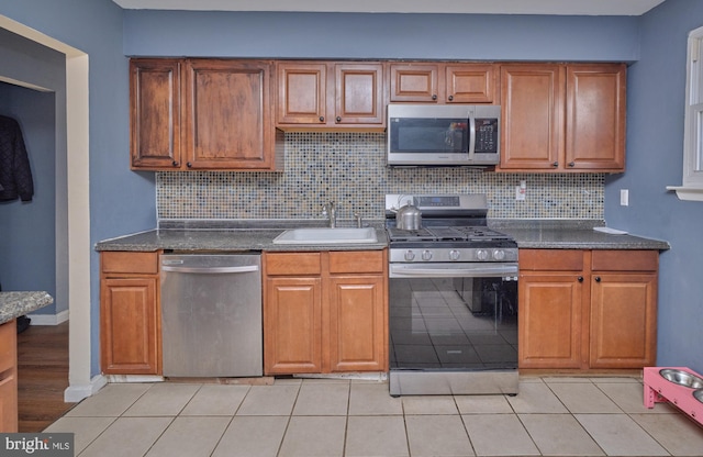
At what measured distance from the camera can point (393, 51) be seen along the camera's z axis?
2.85 m

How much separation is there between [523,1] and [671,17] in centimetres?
84

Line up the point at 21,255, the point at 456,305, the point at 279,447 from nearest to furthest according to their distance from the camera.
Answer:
the point at 279,447 → the point at 456,305 → the point at 21,255

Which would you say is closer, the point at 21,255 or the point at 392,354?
the point at 392,354

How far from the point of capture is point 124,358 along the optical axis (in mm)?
2609

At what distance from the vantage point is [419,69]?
2889 mm

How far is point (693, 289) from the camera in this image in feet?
7.89

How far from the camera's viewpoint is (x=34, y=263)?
12.6ft

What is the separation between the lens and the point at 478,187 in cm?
327

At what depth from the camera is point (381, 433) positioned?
2.12 meters

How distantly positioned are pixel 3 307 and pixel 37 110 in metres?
3.49

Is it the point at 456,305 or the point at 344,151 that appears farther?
the point at 344,151

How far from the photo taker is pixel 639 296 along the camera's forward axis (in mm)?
2629

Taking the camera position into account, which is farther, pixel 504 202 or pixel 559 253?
pixel 504 202

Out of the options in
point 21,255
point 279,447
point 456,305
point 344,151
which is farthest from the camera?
point 21,255

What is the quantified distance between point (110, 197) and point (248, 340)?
122 cm

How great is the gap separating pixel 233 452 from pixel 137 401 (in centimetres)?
81

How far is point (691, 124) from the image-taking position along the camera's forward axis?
95.5 inches

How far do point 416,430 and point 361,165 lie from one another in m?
1.83

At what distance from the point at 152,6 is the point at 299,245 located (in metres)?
1.78

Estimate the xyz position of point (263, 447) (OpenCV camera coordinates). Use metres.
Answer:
(-0.40, 1.00, 2.01)

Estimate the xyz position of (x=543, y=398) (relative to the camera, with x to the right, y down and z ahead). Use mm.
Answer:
(1075, 952, 2475)

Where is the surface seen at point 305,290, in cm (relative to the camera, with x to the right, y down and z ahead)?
(-27, 37, 260)
